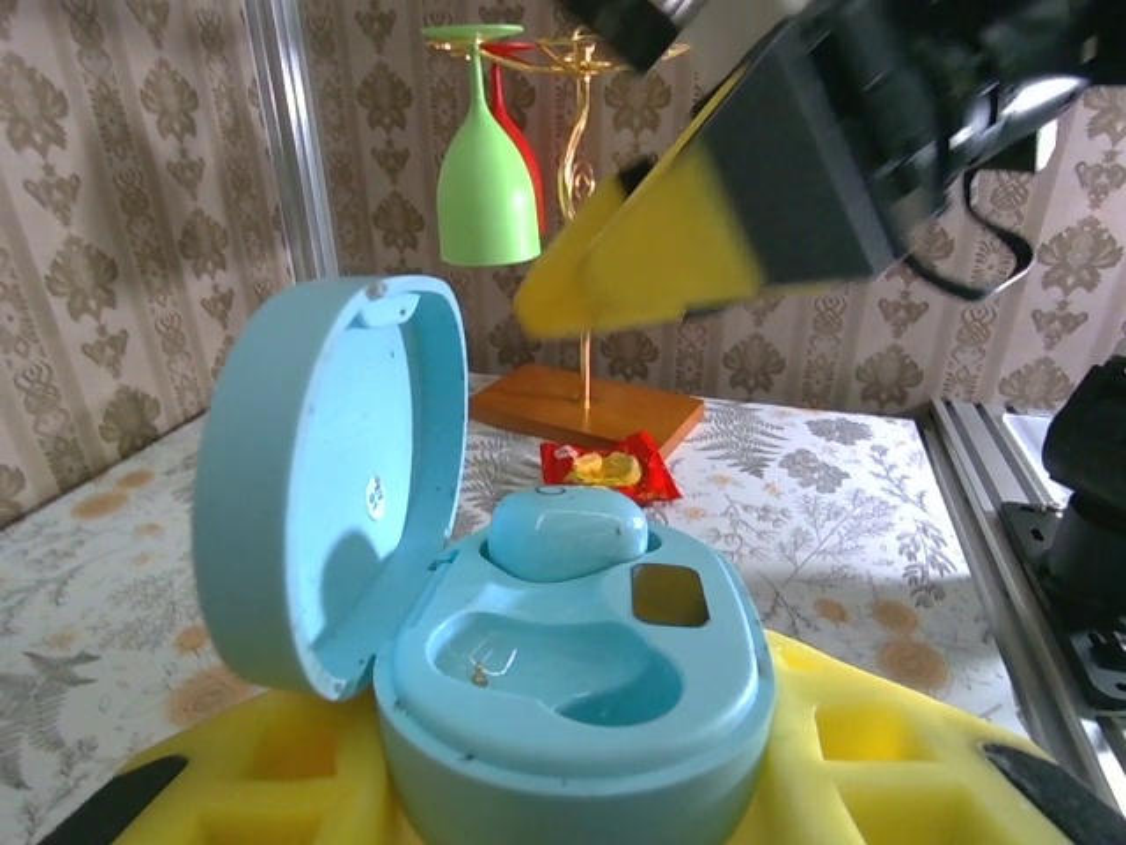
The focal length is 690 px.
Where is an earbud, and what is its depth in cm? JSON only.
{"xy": [553, 532], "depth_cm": 8.4}
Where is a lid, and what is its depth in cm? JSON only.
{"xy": [335, 432], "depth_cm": 7.4}
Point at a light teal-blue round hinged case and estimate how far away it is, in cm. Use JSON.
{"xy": [569, 669], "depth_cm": 7.0}
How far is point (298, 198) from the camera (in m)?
0.798
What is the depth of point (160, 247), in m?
0.653
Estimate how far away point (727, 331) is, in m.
0.751
